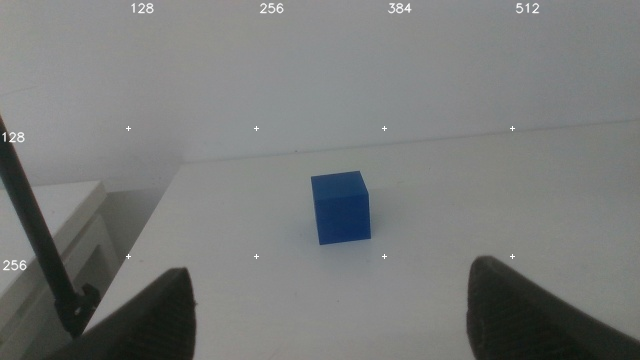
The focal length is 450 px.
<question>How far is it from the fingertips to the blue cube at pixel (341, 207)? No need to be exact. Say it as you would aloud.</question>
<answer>two hundred ninety-nine millimetres</answer>
